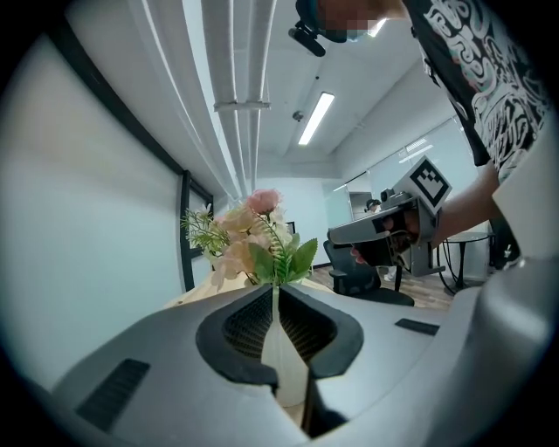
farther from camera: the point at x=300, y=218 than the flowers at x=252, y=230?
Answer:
Yes.
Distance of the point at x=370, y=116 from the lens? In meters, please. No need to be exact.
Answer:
2.1 m.
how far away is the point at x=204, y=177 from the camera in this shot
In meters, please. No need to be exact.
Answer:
1.4 m.
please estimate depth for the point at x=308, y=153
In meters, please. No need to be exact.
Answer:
3.6 m.
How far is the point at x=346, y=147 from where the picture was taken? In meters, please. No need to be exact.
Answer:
3.2 m.
